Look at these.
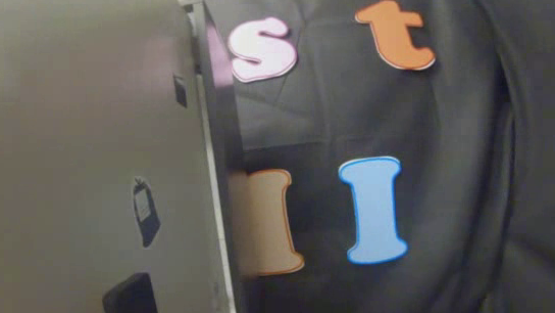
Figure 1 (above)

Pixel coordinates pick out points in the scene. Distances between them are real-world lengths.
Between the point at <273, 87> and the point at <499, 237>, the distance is 74.5cm.
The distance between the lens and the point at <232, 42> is 87.7cm.
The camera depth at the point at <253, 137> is 84.1cm.
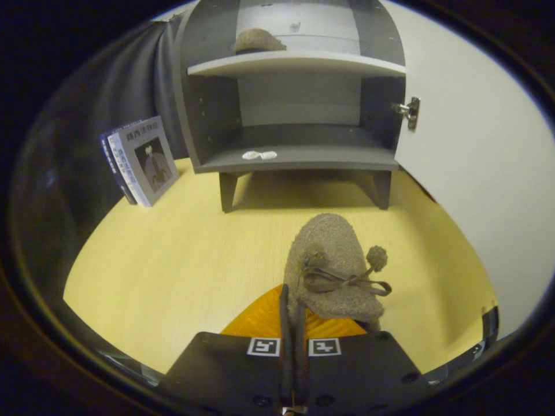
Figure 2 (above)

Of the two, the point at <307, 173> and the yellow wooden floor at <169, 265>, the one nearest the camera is the yellow wooden floor at <169, 265>.
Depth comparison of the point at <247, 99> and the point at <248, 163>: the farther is the point at <247, 99>.
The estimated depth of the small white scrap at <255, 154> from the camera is 31.4cm.
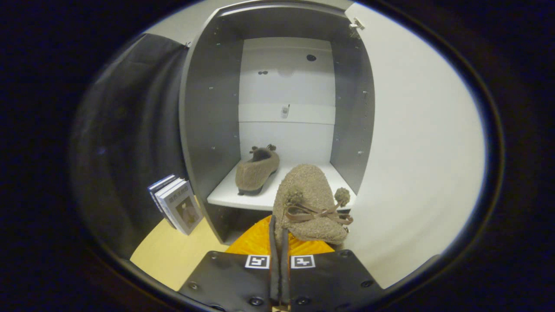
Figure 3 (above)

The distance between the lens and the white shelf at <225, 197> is 28.0cm.
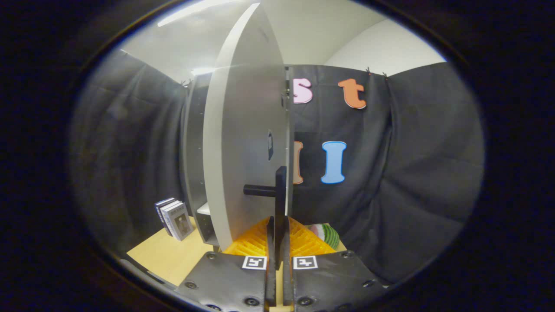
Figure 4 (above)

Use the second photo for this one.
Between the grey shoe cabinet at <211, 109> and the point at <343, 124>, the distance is 39.4cm.
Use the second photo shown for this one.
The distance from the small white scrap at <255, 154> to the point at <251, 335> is 30.0cm.
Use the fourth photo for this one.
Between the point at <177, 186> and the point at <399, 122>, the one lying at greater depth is the point at <177, 186>.
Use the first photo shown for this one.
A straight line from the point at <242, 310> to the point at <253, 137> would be 53.6cm long.
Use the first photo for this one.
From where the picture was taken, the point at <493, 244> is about 74.3cm away.
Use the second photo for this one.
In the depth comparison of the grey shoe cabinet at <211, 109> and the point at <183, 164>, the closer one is the grey shoe cabinet at <211, 109>.
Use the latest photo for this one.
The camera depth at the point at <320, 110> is 79.0cm.
